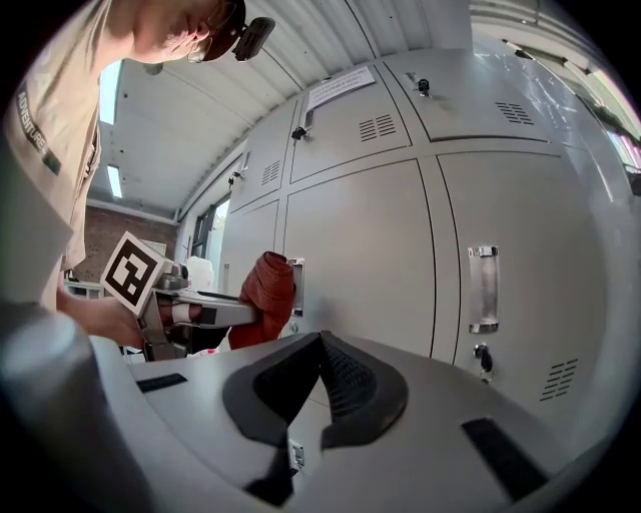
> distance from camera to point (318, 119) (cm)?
31.6 cm
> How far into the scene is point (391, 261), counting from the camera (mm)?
194 mm
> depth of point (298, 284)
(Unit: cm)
27.0 cm
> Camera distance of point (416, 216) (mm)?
183 mm
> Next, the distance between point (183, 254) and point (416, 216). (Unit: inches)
158.3 in
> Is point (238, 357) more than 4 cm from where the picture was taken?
Yes
